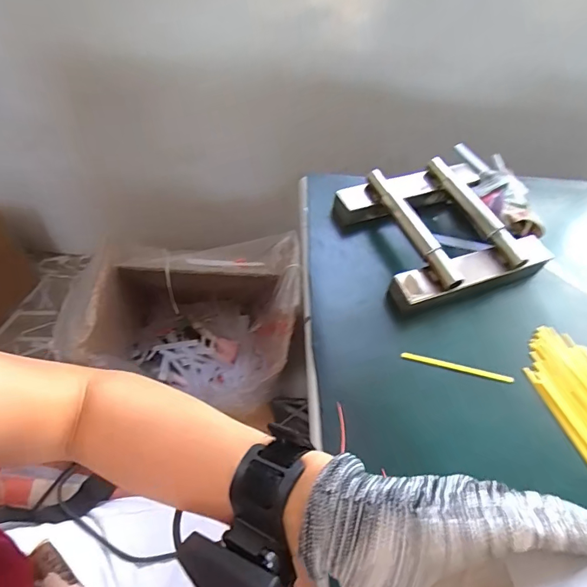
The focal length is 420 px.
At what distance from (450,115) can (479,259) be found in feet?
2.102

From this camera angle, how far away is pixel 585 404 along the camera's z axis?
0.407 m

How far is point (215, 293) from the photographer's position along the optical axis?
0.989 meters

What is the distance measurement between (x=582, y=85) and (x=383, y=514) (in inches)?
41.80

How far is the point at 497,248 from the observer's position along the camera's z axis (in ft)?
1.565

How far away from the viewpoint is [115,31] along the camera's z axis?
89.0cm

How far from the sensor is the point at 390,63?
0.908m

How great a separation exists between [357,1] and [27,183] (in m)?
1.037

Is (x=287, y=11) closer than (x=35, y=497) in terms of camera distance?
No

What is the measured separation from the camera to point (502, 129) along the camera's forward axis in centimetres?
97.1

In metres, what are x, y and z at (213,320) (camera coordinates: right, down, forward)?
(-0.200, 0.067, 1.052)

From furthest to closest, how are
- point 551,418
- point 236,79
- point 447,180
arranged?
point 236,79, point 447,180, point 551,418

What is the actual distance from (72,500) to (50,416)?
0.292m

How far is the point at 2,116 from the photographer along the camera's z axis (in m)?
1.064

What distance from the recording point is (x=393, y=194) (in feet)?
1.688

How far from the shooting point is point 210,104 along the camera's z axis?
1.193m

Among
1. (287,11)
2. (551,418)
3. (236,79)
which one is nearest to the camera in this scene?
(551,418)

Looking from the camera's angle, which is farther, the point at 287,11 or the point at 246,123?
the point at 246,123

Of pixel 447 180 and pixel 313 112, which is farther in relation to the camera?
pixel 313 112

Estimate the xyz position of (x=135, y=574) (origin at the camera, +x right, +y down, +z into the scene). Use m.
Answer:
(-0.160, 0.286, 0.429)

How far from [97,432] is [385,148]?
1017mm

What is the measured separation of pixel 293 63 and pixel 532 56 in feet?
1.620

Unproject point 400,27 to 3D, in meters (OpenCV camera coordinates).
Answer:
(0.211, -0.525, 0.835)
